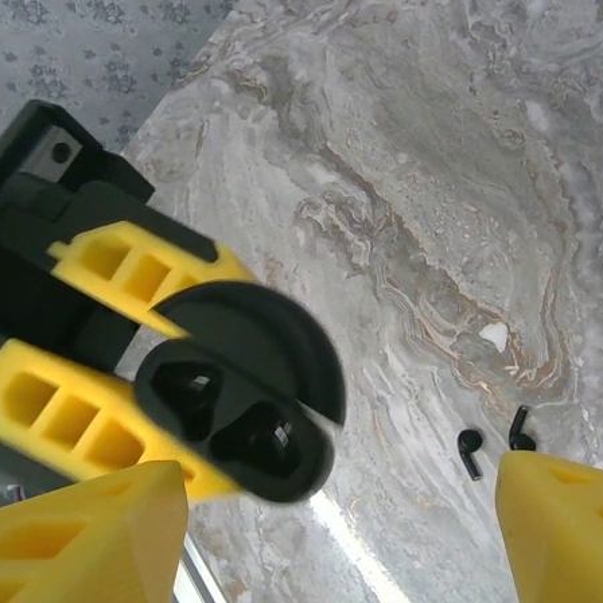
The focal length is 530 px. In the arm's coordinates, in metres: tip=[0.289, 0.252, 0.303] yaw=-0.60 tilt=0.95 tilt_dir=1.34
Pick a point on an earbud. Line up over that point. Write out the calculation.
Earbud: pixel (469, 438)
Spot straight below the gripper: (547, 500)
Gap right in the image ≈ -0.043 m
Gap up in the image ≈ 0.041 m
Image right, in the arm's axes = (cos(yaw), sin(yaw)) = (cos(-0.60), sin(-0.60)) = (0.825, -0.565)
Image up, in the arm's axes = (-sin(yaw), cos(yaw)) = (0.565, 0.825)
Move = gap right * image right + gap up * image up = -0.043 * (0.825, -0.565) + 0.041 * (0.565, 0.825) = (-0.012, 0.058) m
Goal = tip + move = (0.289, 0.252) + (-0.012, 0.058) = (0.277, 0.310) m
Length of the move = sqrt((-0.012)^2 + 0.058^2) = 0.059 m
Lined up before moving (within 0.02 m)? 0.059 >= 0.02, so no
